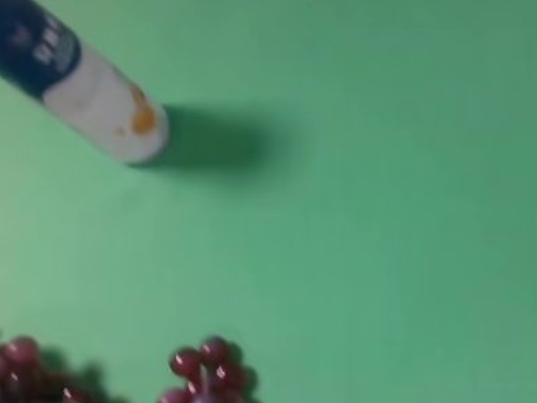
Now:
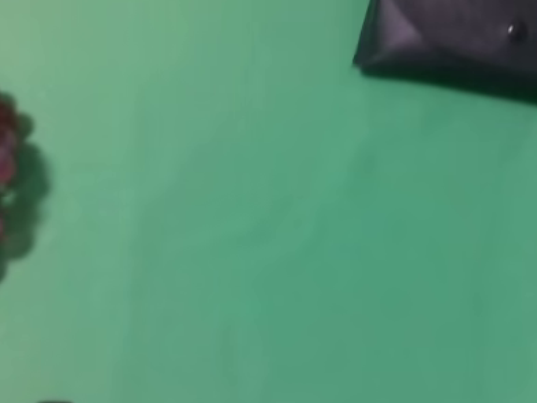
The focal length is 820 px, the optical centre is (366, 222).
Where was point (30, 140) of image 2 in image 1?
[255, 395]
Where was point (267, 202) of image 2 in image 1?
out of view
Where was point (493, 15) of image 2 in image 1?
out of view
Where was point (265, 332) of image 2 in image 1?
out of view
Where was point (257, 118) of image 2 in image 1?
[457, 399]
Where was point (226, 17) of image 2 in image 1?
[429, 278]
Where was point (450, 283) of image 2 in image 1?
out of view
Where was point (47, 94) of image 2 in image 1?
[269, 347]
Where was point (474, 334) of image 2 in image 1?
out of view
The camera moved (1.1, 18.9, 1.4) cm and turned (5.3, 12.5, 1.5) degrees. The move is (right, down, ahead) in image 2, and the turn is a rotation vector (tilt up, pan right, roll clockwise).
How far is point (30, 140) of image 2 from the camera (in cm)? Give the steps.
Match in image 1: (255, 395)
Lens distortion: small
Corrected for the turn = (255, 395) rotated by (-5.3, -12.5, -1.5) degrees = (65, 494)
Disparity in y = 494 − 140 = 354 px
Pixels from centre = 494 − 222 = 272 px
Depth = (focal length × move down − pixels from centre × move ahead) / disparity = (820 × 18.9 − 272 × 1.4) / 354 = (15498 − 380.8) / 354 = 15117.2 / 354 = 42.7 cm
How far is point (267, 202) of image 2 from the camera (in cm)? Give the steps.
Match in image 1: out of view, so can't triangulate
Depth by eye ≈ 39.6 cm
